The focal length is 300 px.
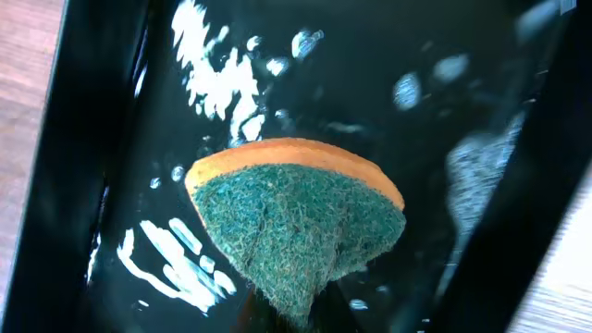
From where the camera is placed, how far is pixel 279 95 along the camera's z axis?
143 mm

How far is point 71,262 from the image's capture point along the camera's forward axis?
153mm

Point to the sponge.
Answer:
(296,227)

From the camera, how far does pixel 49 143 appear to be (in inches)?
4.70

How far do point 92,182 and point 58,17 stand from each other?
0.280ft

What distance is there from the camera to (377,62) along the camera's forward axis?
0.451 feet

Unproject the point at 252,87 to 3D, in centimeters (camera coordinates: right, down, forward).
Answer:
(-2.0, -3.8, 14.3)

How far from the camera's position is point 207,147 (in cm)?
14.9

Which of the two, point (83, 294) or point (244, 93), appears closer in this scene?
point (244, 93)

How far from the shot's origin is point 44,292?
0.474ft

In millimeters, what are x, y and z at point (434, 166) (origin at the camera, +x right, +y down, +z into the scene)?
(66, 0, 142)

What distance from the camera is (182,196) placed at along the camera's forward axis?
0.154 meters

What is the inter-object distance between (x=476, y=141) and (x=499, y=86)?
26 millimetres

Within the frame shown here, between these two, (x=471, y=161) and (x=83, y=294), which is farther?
(x=83, y=294)

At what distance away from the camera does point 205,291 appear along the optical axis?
6.32 inches

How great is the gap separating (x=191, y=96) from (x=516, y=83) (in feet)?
0.495

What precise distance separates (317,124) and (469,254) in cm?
9.5
